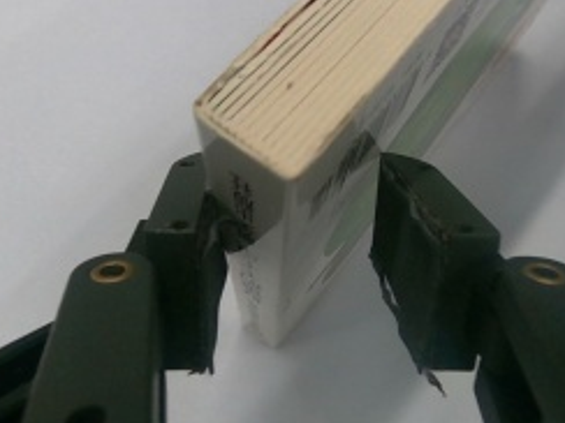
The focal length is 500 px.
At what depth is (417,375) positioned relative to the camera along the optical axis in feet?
0.56

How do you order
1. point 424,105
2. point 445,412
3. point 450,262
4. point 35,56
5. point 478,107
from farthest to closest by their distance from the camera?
point 35,56 → point 478,107 → point 445,412 → point 424,105 → point 450,262

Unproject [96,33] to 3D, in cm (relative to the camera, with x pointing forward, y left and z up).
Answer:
(25.0, 9.5, 9.0)

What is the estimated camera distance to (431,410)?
0.17m

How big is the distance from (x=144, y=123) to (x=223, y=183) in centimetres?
15.0

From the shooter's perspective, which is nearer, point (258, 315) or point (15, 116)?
point (258, 315)

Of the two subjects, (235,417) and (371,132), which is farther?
(235,417)

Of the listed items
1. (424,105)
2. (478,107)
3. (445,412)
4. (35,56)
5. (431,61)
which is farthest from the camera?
(35,56)

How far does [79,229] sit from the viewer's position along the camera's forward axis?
20.0cm

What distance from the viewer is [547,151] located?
20.7 cm

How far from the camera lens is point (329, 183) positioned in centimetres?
8.9

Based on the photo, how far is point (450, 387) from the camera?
16.8 centimetres

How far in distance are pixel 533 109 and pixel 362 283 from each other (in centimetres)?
11.0

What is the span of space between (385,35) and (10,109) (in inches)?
8.11

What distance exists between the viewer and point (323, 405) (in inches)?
6.57

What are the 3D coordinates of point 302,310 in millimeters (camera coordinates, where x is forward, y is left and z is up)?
(169, -6, -33)

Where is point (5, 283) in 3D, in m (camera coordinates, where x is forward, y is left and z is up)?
(0.191, 0.107, -0.028)

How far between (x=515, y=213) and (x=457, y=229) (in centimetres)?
13.5

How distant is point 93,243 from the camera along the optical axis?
0.644ft

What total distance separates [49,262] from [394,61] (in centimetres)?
16.3

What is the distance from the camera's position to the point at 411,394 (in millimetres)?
168

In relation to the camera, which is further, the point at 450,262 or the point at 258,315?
the point at 258,315

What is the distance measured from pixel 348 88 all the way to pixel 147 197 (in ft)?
0.47
